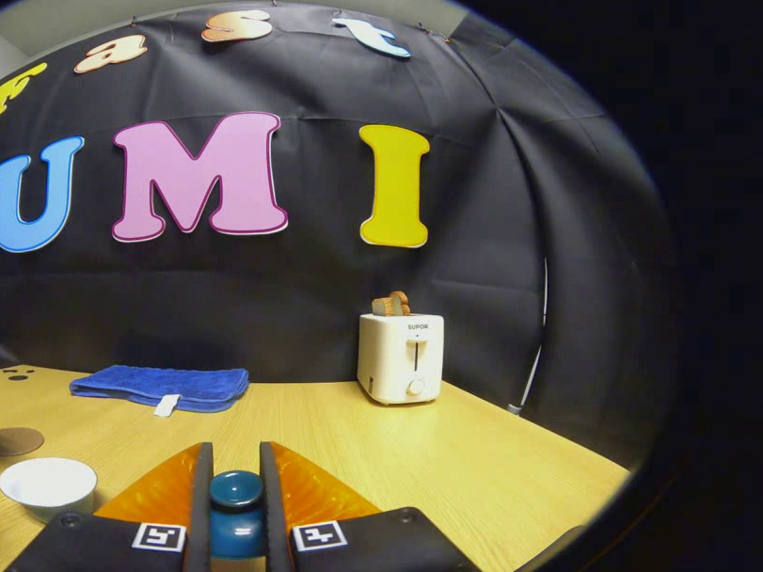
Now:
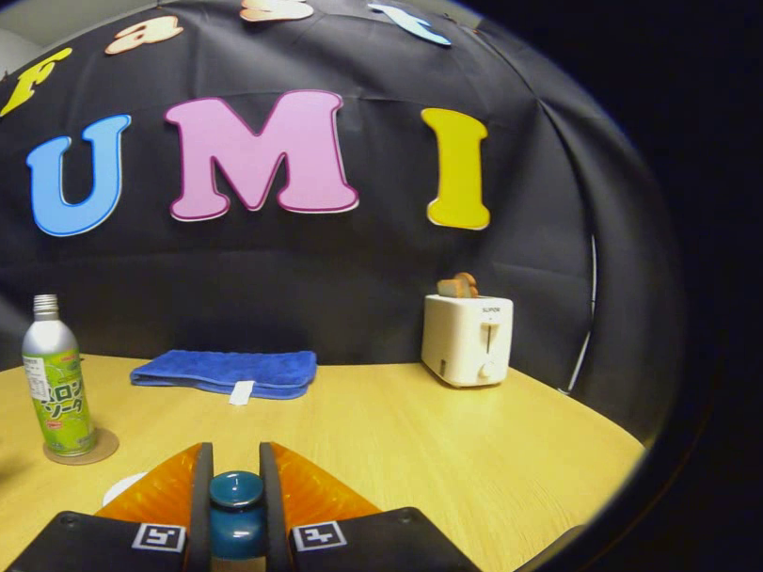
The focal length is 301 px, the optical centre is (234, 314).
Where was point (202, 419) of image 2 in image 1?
[126, 428]
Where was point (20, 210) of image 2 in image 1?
out of view
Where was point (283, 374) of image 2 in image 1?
[209, 389]
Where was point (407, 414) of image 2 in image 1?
[324, 430]
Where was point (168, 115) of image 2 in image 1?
[117, 138]
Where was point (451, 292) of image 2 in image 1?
[381, 310]
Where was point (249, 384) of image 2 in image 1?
[175, 397]
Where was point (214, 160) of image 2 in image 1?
[153, 183]
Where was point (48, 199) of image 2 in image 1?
[6, 216]
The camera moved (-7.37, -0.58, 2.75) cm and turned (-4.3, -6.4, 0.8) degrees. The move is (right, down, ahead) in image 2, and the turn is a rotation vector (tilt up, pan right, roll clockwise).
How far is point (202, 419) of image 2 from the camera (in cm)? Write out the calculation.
Match in image 1: (126, 428)
Lens distortion: too large to triangulate
Depth by eye ≈ 41.9 cm
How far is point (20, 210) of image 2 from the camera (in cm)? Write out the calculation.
Match in image 1: out of view, so can't triangulate
Depth by eye ≈ 63.4 cm
